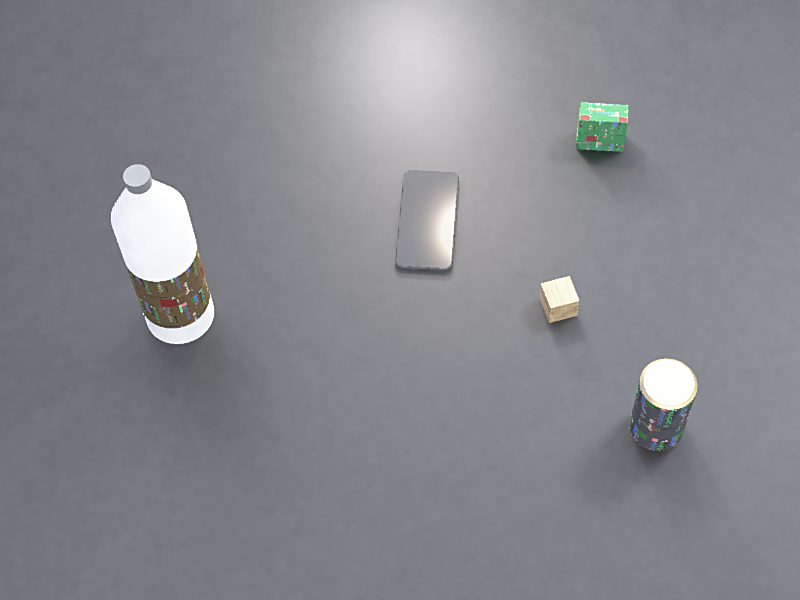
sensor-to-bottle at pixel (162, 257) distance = 1.72 m
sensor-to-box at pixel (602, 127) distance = 1.98 m
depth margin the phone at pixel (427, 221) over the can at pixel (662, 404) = 0.27 m
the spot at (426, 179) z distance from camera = 2.00 m
